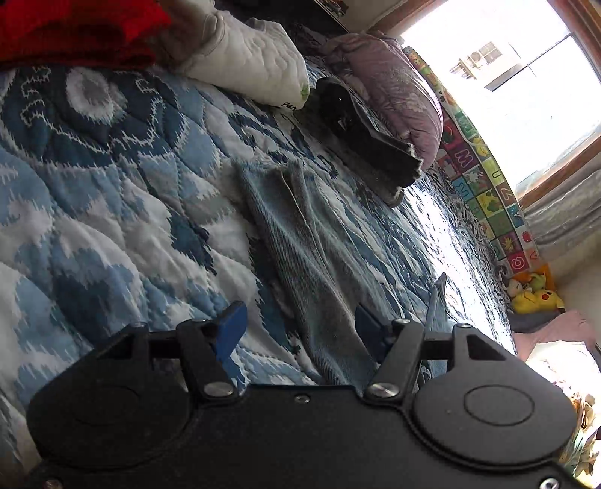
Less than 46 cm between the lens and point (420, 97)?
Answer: no
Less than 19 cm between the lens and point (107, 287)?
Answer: yes
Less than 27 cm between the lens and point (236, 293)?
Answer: yes
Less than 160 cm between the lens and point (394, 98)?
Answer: yes
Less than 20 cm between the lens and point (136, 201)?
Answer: yes
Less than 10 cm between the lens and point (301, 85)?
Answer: no
